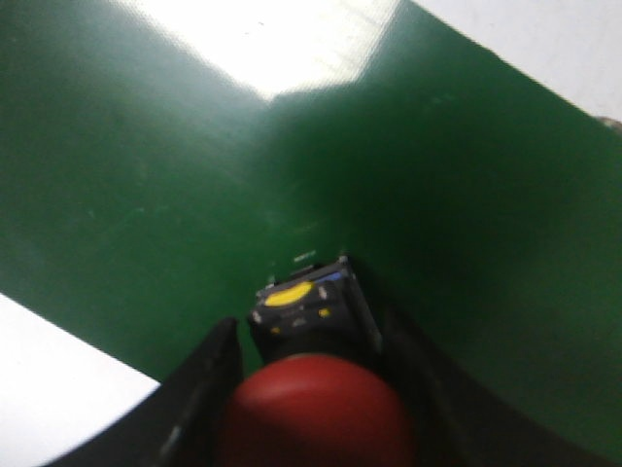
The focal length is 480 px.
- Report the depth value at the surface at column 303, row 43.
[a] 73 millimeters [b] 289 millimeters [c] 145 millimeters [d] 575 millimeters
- [c] 145 millimeters
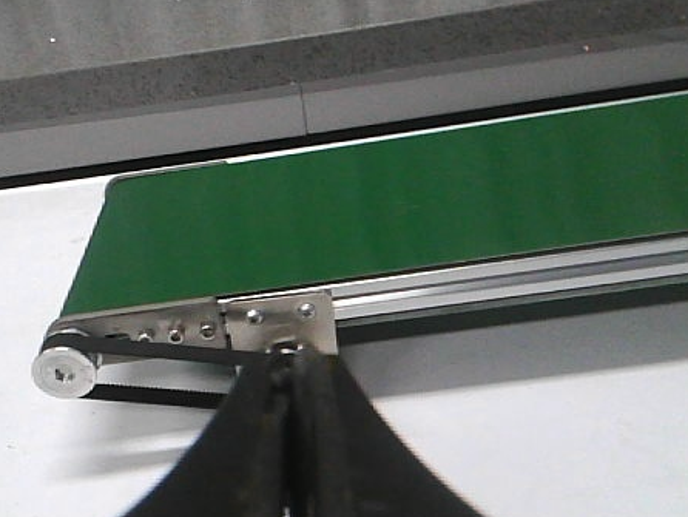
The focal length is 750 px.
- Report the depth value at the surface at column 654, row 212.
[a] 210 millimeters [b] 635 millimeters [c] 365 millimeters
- [c] 365 millimeters
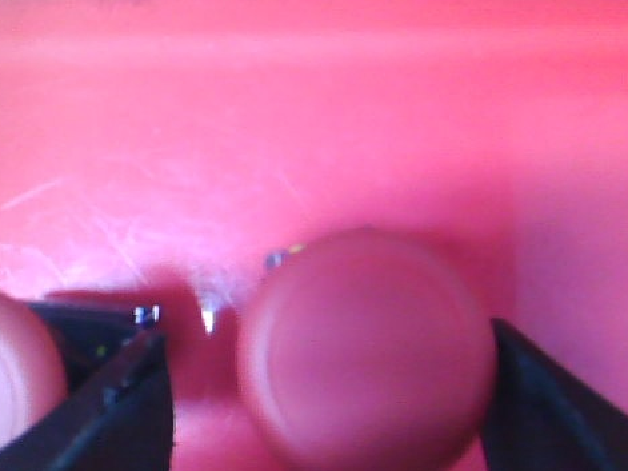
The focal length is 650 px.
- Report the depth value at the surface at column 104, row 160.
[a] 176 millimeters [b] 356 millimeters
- [a] 176 millimeters
